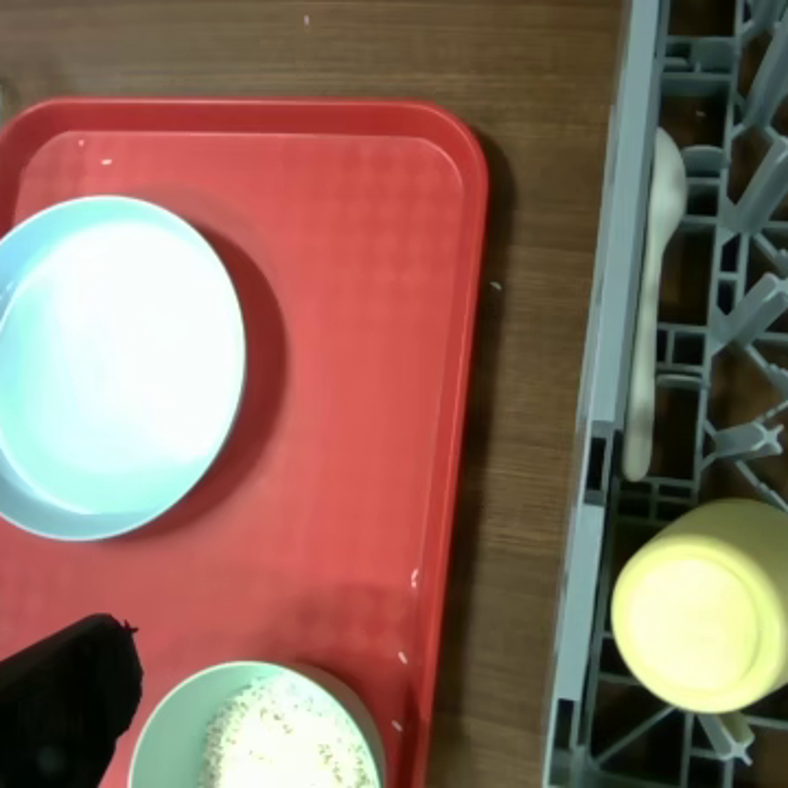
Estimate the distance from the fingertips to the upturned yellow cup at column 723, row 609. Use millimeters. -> The fingertips are 160 millimeters from the upturned yellow cup at column 723, row 609.
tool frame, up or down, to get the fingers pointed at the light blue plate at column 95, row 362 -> For pointing at the light blue plate at column 95, row 362, the required vertical shift in the gripper's frame is down.
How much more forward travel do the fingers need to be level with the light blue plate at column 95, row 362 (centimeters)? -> Roughly 29.0 centimeters.
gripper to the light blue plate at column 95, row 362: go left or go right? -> Left for the light blue plate at column 95, row 362.
